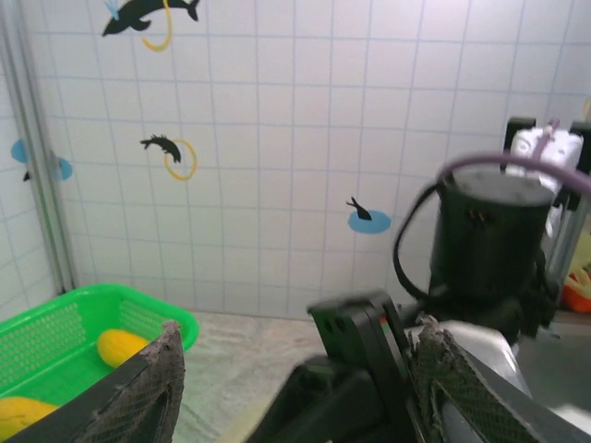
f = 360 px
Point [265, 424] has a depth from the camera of 17.6 centimetres.
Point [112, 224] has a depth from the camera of 77.7 centimetres.
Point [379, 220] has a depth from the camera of 72.1 centimetres.
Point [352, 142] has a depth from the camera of 67.5 centimetres.
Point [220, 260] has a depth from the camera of 78.2 centimetres.
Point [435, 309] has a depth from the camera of 22.0 centimetres.
